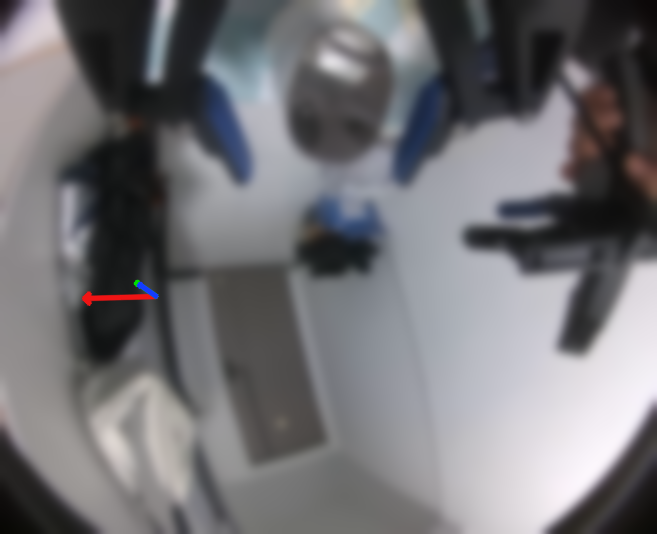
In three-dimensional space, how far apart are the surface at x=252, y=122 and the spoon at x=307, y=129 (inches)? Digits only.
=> 30.5
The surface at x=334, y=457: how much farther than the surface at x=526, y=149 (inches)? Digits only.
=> 53.6
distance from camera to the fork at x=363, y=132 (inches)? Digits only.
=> 9.2
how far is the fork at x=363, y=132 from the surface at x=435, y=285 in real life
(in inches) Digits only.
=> 42.5
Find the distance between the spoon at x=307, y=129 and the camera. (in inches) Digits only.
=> 8.0
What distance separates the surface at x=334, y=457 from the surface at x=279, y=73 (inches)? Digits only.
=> 119.1
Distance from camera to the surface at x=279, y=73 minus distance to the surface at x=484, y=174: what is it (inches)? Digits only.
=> -26.5
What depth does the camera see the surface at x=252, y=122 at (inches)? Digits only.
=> 33.0
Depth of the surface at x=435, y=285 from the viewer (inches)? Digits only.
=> 44.7
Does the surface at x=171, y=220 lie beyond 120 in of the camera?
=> No.
